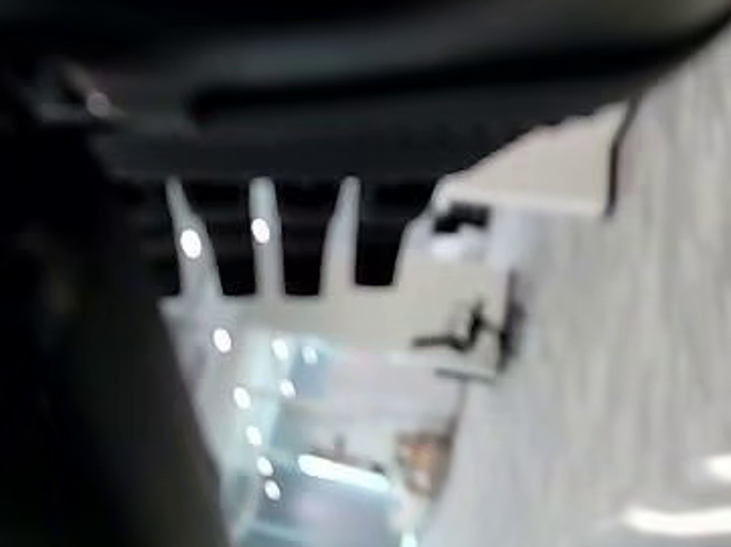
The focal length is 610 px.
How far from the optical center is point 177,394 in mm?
63

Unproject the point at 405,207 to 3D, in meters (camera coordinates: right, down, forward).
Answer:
(0.008, -0.014, 0.133)

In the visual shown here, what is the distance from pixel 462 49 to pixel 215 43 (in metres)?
0.021

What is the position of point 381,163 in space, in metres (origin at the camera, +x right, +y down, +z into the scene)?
(0.002, -0.013, 0.075)

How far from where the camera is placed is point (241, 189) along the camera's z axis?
0.120 metres

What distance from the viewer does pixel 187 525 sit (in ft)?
0.201

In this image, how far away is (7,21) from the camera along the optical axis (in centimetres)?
4.5

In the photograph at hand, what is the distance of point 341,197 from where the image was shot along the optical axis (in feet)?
0.447

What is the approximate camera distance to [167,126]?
0.197 feet

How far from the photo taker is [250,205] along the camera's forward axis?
126mm

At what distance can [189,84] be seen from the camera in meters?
0.055

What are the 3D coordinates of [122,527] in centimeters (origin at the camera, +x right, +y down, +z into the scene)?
(-2.3, 2.4, 5.4)

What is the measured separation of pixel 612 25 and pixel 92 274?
50 mm

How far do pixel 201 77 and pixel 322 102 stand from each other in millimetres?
12

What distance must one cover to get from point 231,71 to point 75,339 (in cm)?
2.7

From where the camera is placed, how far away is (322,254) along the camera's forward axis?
144mm
